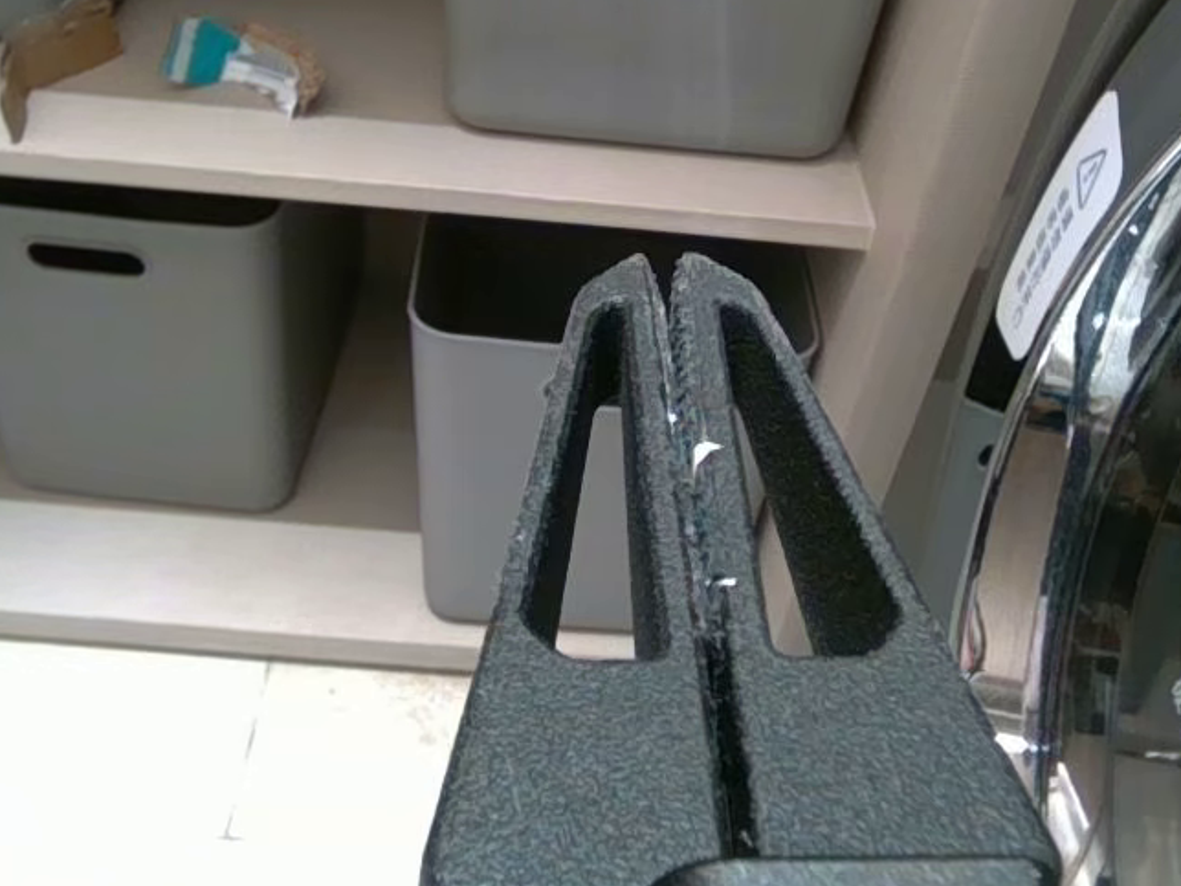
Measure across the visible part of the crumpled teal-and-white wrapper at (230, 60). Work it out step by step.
Actual size ≈ 9.2 cm
Endpoints: (170, 44), (315, 83)
Apparent size = √((315 − 170)² + (83 − 44)²) = 150 px
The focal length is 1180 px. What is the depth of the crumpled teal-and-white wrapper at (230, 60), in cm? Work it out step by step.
Depth = focal length × actual size ÷ apparent size = 1180 × 9.2 ÷ 150 = 72.4 cm
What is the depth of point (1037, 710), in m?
0.43
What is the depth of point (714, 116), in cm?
71.0
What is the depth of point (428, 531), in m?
0.88
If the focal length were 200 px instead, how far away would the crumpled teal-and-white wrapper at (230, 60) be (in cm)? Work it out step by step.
Depth = focal length × actual size ÷ apparent size = 200 × 9.2 ÷ 150 = 12.3 cm
